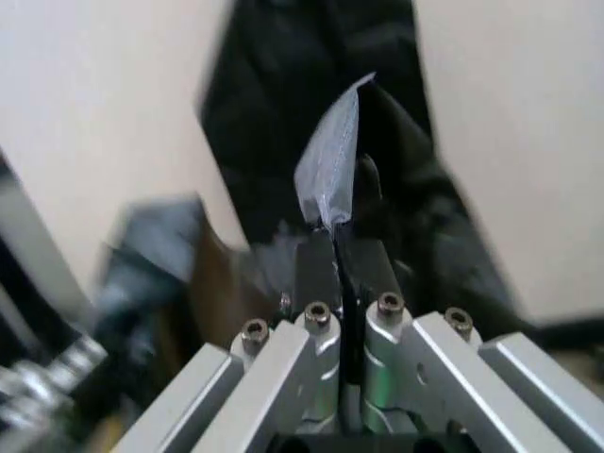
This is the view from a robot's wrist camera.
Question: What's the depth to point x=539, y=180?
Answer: 16 in

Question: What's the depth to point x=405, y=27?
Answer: 13 in

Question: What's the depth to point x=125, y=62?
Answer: 19 in

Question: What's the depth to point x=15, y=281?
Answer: 37 in

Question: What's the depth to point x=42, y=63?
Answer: 20 in

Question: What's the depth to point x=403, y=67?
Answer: 14 in

